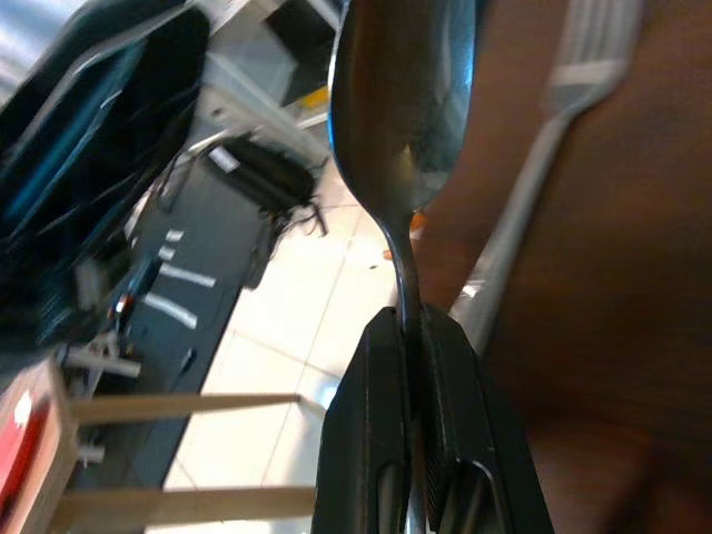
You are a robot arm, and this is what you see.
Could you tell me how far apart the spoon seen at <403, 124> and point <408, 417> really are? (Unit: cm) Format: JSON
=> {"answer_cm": 7.1}
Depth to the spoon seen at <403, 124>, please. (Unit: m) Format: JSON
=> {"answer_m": 0.110}
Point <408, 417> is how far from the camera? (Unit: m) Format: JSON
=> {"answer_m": 0.069}
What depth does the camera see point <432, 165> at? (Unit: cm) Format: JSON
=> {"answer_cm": 11.0}
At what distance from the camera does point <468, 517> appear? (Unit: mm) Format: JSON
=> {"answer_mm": 73}
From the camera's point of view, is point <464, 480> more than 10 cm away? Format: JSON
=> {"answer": false}
